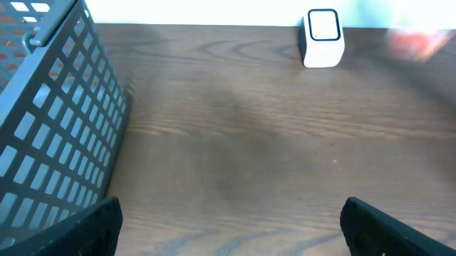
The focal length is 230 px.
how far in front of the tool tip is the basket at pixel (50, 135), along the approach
about 15.2 cm

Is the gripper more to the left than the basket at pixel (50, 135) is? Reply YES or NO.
NO

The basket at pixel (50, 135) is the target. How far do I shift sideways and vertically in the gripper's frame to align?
19.8 cm to the left, then 4.6 cm down

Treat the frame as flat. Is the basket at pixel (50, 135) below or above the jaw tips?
above

